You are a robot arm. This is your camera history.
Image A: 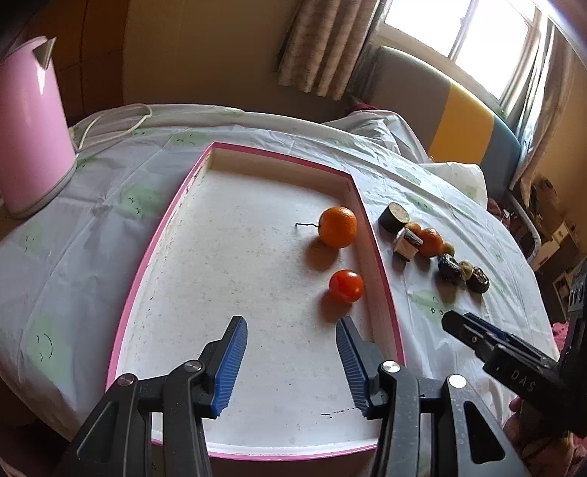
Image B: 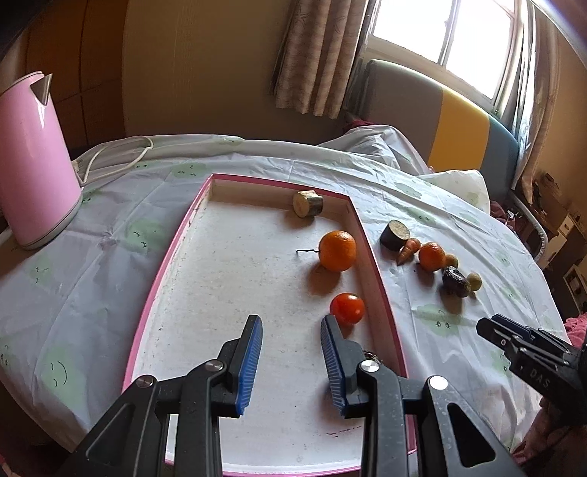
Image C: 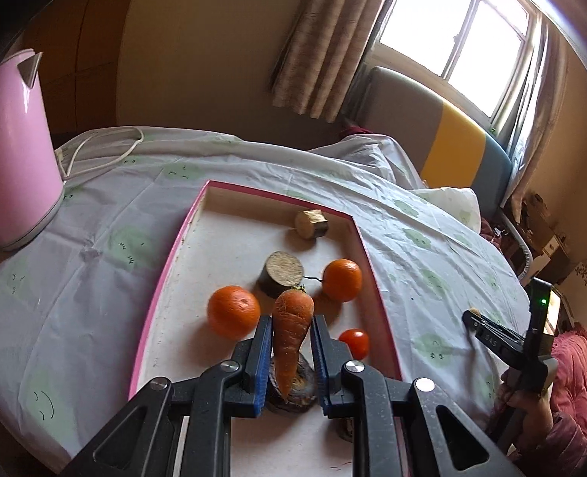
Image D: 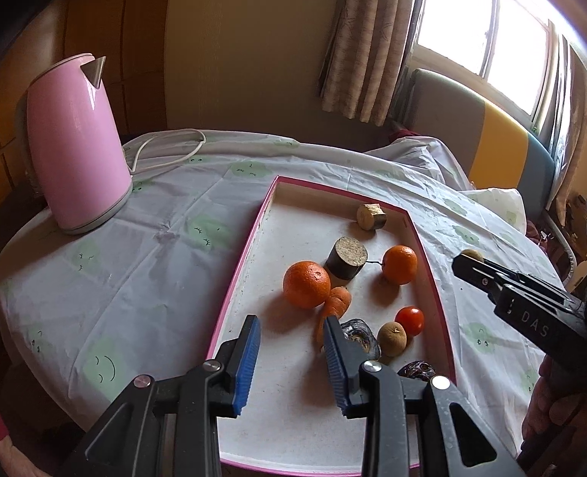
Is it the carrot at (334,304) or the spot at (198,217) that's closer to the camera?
the carrot at (334,304)
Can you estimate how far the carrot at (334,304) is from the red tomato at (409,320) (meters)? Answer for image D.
approx. 0.069 meters
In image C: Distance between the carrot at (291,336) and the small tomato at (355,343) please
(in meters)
approx. 0.087 meters
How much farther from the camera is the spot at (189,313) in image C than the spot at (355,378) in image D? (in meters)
0.096 meters
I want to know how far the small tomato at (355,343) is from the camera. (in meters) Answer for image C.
approx. 0.165 meters
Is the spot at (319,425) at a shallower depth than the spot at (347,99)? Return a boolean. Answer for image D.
true
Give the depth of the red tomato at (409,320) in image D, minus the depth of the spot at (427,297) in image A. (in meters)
-0.053 meters
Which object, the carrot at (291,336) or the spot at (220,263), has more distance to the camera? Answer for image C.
the spot at (220,263)
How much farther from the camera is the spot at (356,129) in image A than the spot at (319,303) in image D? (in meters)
0.521 meters
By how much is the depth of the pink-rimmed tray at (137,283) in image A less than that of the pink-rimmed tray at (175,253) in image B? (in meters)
0.061 meters
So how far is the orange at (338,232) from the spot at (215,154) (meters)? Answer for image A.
approx. 0.179 meters
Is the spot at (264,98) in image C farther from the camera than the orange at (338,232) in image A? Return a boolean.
true
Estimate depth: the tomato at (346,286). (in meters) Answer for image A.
approx. 0.177 meters
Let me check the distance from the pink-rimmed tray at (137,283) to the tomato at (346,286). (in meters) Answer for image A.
approx. 0.152 meters
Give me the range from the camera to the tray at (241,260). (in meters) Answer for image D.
approx. 0.184 meters
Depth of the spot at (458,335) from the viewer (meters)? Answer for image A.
approx. 0.124 meters
